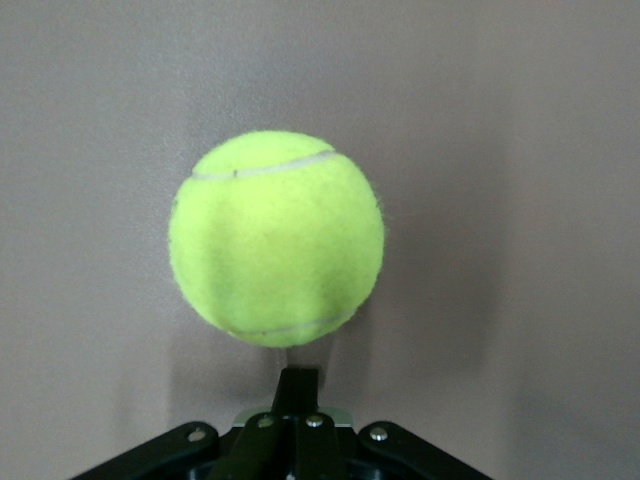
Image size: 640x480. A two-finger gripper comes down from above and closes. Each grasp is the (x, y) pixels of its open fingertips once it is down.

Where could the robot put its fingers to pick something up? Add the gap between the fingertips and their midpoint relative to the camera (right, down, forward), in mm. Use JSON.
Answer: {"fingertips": [[160, 173], [394, 294]], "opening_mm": 88, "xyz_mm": [-14, -3, 130]}

